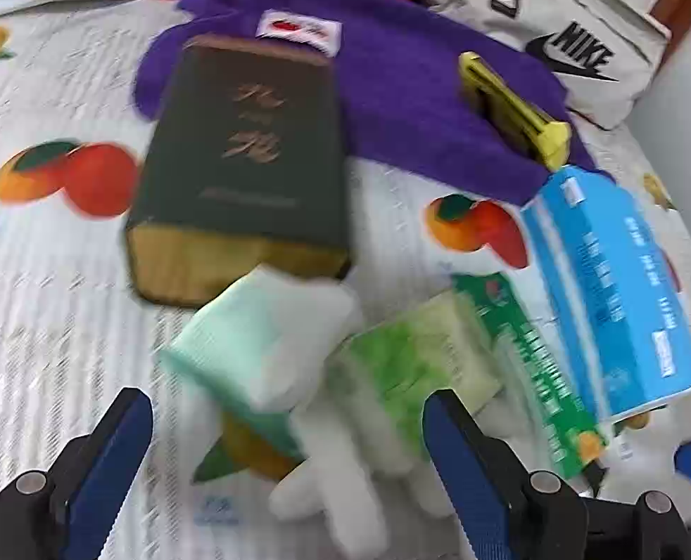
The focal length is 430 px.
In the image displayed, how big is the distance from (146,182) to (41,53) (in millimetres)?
216

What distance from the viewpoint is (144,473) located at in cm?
13.7

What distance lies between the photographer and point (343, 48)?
1.053ft

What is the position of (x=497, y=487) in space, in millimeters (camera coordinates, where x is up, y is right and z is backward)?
(-41, 32, -76)

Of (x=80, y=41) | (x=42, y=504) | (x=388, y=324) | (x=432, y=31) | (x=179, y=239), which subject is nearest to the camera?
(x=42, y=504)

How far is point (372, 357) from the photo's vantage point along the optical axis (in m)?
0.146

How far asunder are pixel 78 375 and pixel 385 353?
120 millimetres

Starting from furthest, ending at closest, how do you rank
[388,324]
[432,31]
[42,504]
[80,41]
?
[432,31] > [80,41] > [388,324] > [42,504]

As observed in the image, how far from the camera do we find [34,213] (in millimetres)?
169

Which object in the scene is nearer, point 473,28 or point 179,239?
point 179,239

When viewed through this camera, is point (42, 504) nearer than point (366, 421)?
Yes

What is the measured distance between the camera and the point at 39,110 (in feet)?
0.650

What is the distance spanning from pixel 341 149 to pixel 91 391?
140mm

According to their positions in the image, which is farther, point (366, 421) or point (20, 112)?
point (20, 112)

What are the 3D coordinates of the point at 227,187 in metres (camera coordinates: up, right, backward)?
(0.031, -0.039, -0.138)

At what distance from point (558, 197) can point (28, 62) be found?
1.220 feet

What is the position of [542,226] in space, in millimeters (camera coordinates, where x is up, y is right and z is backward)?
(36, 134, -270)

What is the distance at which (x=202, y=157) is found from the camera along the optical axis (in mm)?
141

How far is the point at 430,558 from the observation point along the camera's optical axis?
0.157 meters

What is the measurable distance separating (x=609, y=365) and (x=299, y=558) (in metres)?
0.189

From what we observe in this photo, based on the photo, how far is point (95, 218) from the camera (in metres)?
0.181

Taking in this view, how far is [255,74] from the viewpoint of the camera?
0.567 feet

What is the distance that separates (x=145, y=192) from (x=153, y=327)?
6.5 cm
